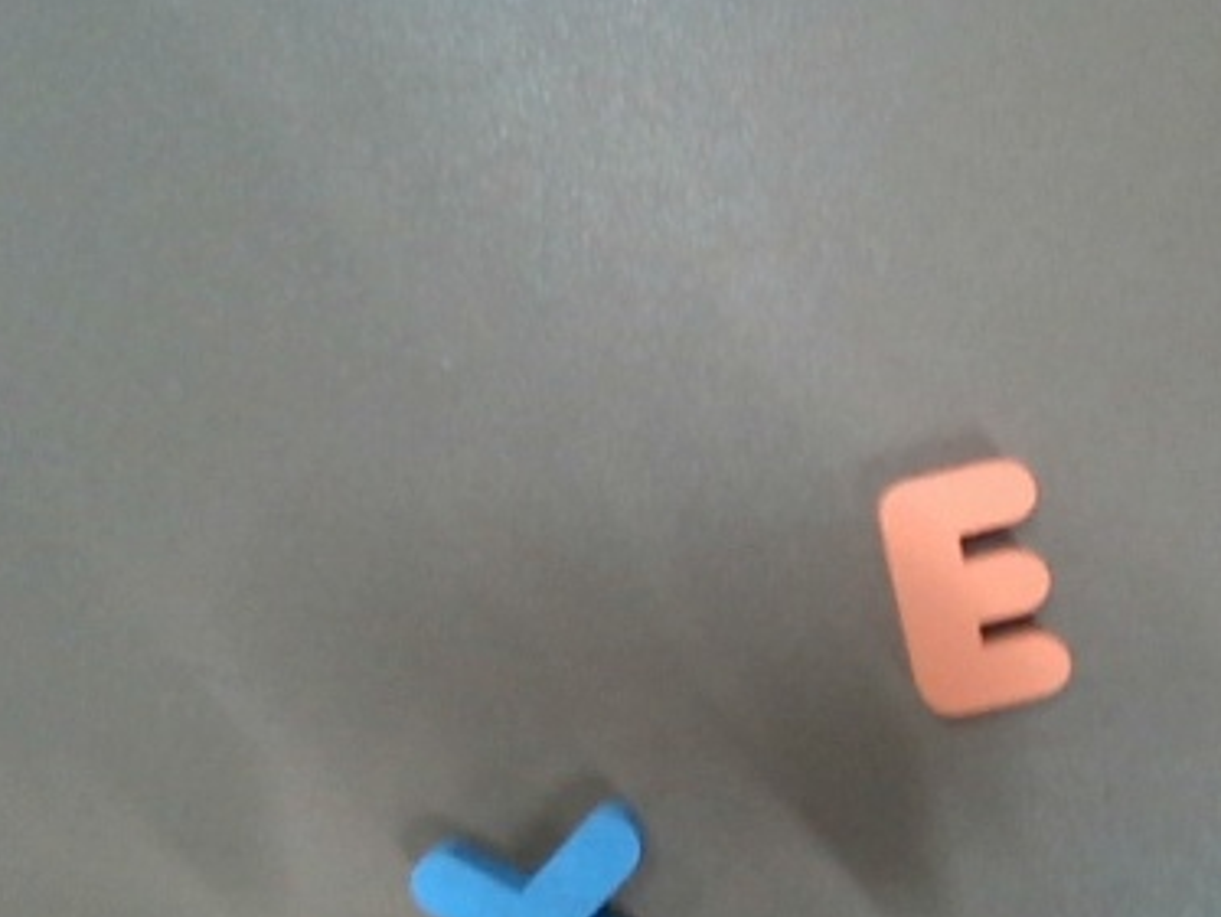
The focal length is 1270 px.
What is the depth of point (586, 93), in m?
0.167
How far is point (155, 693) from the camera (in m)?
0.175
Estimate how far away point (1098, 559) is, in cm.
17.4
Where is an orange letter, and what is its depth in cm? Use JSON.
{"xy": [954, 595], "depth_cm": 16.7}
